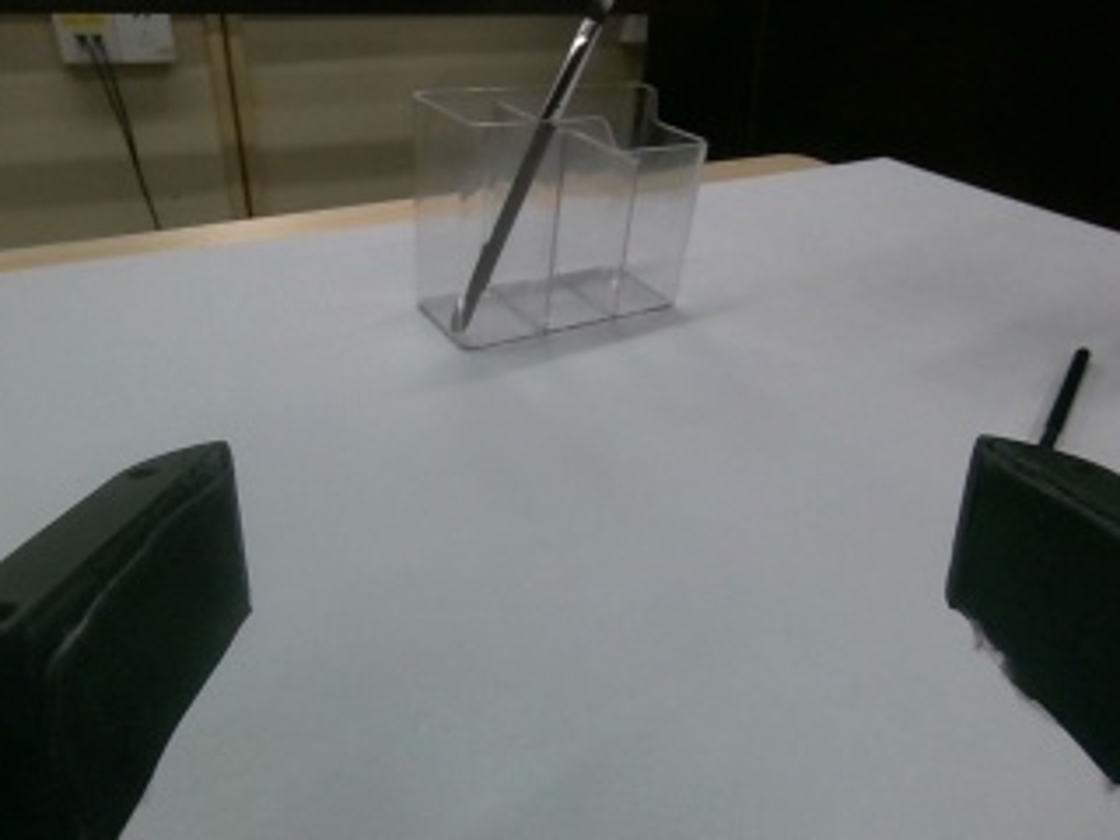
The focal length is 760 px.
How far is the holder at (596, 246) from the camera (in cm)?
36.7
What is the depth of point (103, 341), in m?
0.334
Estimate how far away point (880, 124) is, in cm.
129.3
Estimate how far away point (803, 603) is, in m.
0.232
